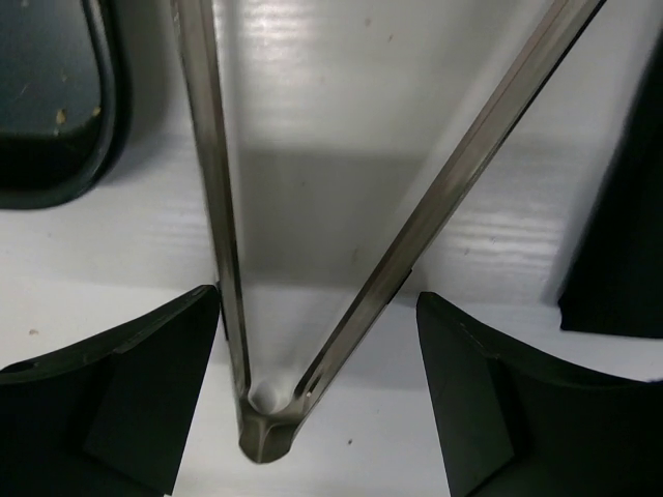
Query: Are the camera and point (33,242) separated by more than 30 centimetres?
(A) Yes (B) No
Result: B
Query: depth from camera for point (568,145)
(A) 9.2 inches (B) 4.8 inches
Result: B
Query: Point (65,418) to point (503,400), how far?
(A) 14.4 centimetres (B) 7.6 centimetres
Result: B
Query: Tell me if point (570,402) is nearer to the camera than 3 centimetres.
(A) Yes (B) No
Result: B
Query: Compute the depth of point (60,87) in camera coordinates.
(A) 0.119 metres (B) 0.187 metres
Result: A
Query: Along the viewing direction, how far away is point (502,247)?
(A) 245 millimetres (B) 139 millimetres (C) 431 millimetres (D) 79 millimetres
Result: B
